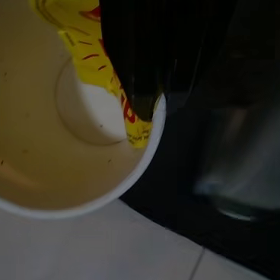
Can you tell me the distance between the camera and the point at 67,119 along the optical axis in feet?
0.567

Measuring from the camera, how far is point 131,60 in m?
0.073

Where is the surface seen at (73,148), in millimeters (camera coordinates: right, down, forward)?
(-37, 4, 166)

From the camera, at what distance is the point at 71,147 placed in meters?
0.166

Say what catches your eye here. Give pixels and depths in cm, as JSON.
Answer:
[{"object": "yellow printed wrapper", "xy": [83, 30], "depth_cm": 9.8}]

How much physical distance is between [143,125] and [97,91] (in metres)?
0.077

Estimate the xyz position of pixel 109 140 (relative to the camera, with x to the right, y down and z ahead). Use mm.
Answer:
(-17, 0, 173)

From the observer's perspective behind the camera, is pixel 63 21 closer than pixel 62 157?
Yes

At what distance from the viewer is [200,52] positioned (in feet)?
0.234

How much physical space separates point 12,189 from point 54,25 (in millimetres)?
62

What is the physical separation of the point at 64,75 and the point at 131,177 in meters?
0.095

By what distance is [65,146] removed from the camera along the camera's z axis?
0.537ft

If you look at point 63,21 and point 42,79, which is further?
point 42,79

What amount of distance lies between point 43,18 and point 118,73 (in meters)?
0.036

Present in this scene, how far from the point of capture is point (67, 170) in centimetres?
14.8

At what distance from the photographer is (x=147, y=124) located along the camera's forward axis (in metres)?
0.098

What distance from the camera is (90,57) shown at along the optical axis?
121 mm
